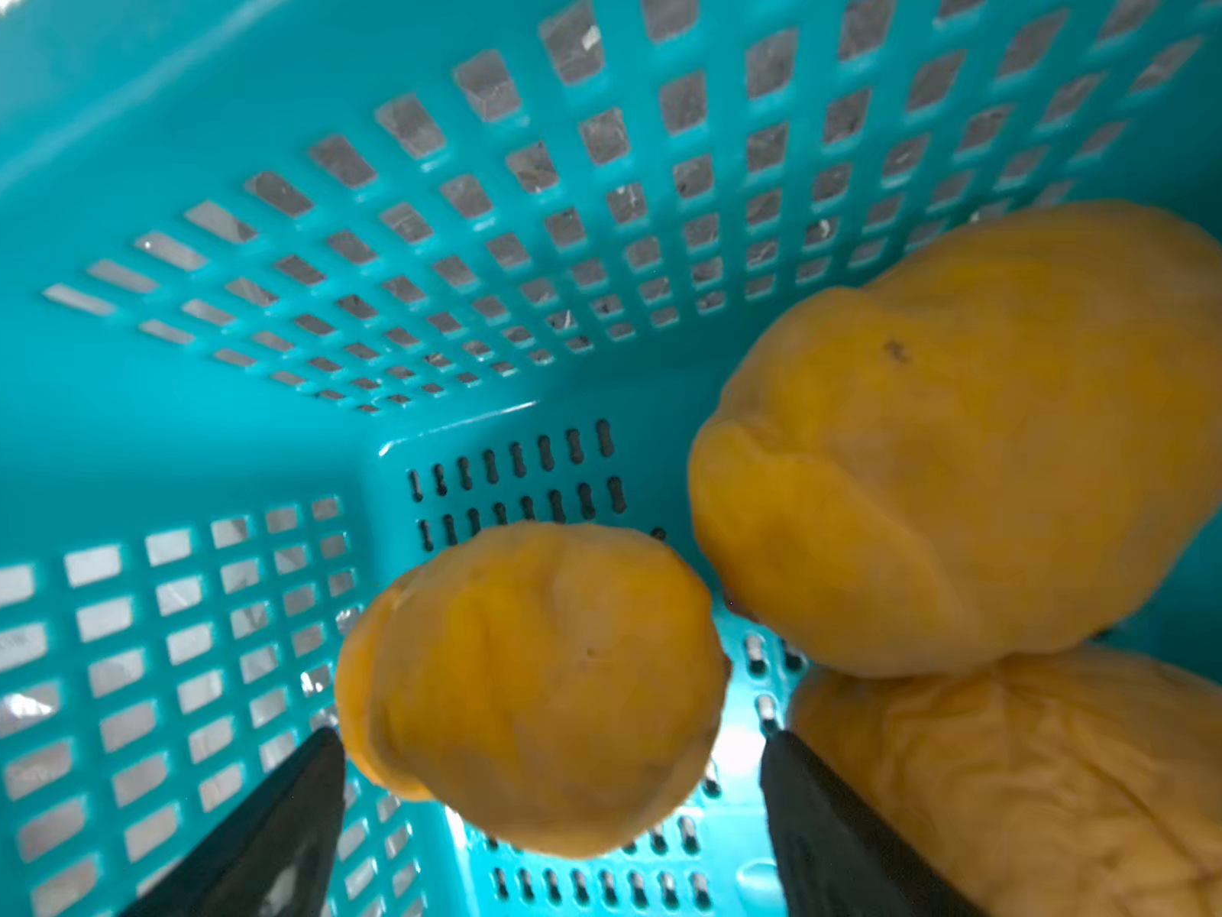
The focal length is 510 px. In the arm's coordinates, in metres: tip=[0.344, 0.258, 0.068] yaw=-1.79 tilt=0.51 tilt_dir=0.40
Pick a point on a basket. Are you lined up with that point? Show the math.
Basket: at (92, 380)
Where the gripper would land: (564, 752)
Offset right in the image ≈ -0.082 m
Offset up in the image ≈ 0.063 m
Image right, in the arm's axes = (cos(yaw), sin(yaw)) = (cos(-1.79), sin(-1.79)) = (-0.217, -0.976)
Image up, in the arm's axes = (-sin(yaw), cos(yaw)) = (0.976, -0.217)
Move = offset right × image right + offset up × image up = -0.082 × (-0.217, -0.976) + 0.063 × (0.976, -0.217) = (0.079, 0.066) m
New position = tip + move = (0.344, 0.258) + (0.079, 0.066) = (0.423, 0.324) m
Distance to move = √(0.079² + 0.066²) = 0.103 m
Lined up (within 0.02 m)? 0.103 ≥ 0.02, so no
